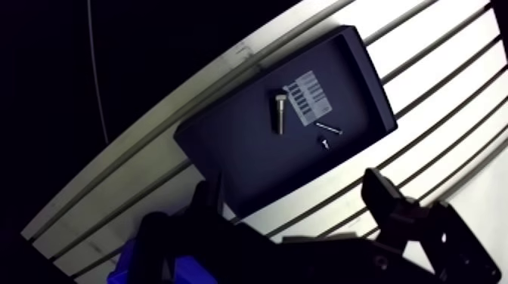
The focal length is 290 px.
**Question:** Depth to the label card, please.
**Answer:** 12 inches.

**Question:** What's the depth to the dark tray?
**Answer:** 13 inches.

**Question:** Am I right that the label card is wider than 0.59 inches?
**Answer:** Yes.

